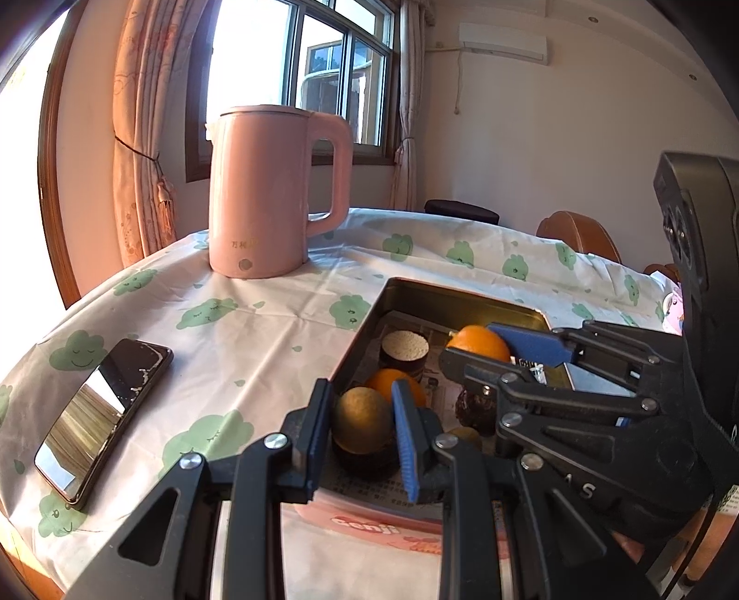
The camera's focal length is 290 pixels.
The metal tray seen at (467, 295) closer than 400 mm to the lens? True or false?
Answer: true
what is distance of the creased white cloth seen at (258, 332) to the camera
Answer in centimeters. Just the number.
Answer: 23.7
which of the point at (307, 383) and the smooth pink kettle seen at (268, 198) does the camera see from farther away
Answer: smooth pink kettle seen at (268, 198)
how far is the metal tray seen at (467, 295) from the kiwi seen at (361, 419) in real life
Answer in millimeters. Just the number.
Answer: 176
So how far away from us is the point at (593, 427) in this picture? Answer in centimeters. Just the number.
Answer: 6.2
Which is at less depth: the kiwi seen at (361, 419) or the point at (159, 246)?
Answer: kiwi seen at (361, 419)
